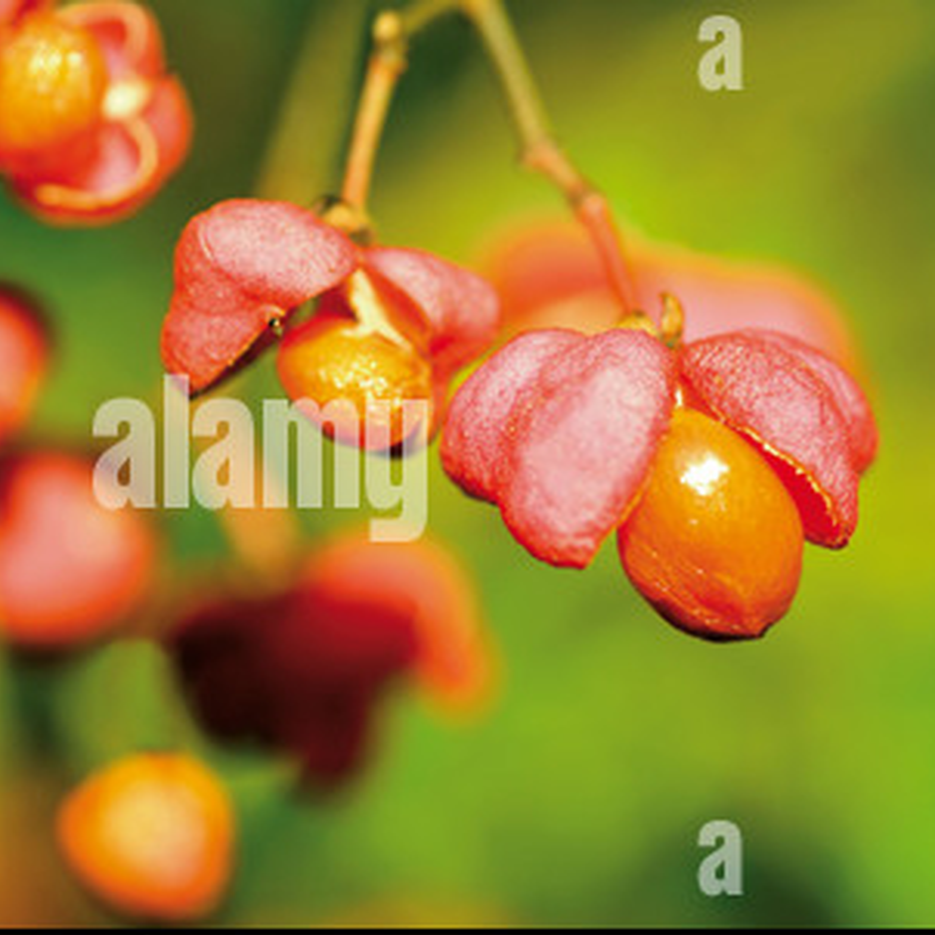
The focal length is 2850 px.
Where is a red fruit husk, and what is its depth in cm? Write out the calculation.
Location: (695, 280)
Edges: (484, 267), (846, 323)
Apparent span = √((846 - 484)² + (323 - 267)²) = 366 px
True span ≈ 1.4 cm
Distance from the camera = focal length · true span / apparent span = 2850 · 1.4 / 366 = 10.9 cm
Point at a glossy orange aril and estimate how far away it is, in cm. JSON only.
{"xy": [713, 534], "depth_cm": 8.1}
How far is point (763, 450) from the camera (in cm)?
8.2
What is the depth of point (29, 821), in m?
0.126
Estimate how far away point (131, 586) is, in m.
0.105
